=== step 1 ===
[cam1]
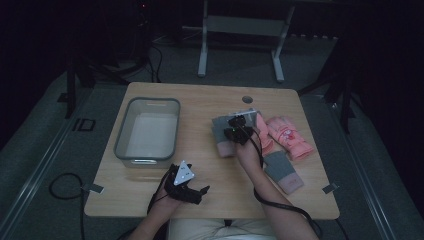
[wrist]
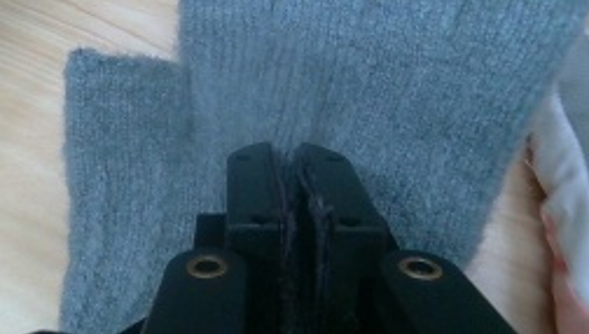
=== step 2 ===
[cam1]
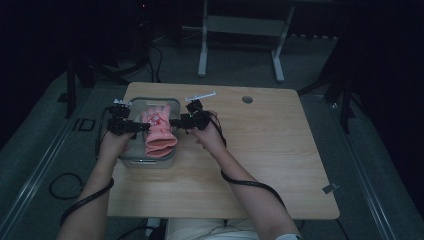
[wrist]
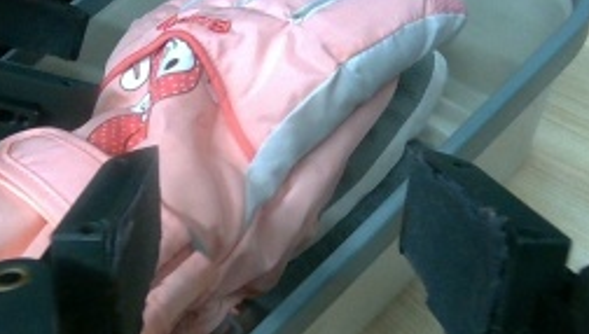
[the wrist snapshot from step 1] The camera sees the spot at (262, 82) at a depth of 141 mm.
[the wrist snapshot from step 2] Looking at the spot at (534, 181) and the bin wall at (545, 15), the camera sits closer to the bin wall at (545, 15).
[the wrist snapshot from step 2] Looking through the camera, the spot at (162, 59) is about 166 mm away.
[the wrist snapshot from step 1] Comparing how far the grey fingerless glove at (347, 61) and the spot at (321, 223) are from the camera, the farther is the grey fingerless glove at (347, 61).
